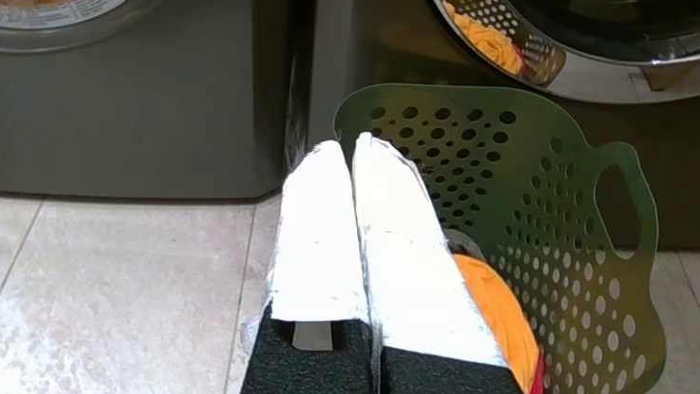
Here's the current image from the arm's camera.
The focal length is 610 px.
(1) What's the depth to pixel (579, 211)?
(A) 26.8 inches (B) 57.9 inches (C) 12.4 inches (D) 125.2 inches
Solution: (A) 26.8 inches
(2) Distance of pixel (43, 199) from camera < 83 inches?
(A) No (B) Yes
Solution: (B) Yes
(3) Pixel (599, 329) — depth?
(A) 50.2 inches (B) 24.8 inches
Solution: (B) 24.8 inches
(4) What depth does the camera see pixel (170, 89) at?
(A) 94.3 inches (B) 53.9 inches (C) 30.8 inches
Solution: (C) 30.8 inches
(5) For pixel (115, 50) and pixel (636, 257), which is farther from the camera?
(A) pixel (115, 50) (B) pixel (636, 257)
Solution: (A) pixel (115, 50)
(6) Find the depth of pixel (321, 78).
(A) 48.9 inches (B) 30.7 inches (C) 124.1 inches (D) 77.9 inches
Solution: (B) 30.7 inches
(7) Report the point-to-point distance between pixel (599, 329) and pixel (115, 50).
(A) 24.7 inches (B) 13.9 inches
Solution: (A) 24.7 inches
